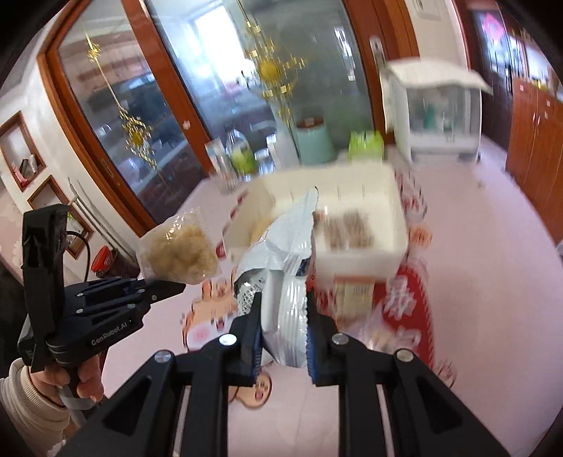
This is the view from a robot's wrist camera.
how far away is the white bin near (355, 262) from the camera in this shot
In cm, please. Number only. 30.0
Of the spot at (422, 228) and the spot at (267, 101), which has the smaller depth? spot at (422, 228)
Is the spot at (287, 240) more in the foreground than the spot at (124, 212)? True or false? True.
